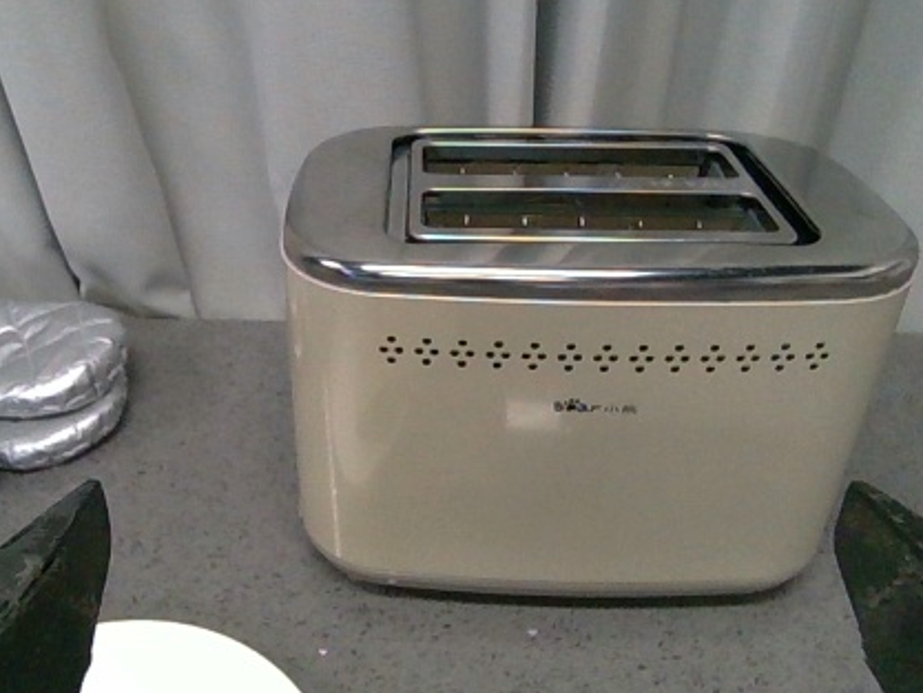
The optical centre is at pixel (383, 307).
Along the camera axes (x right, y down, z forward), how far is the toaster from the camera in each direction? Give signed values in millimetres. 76, 17, 328
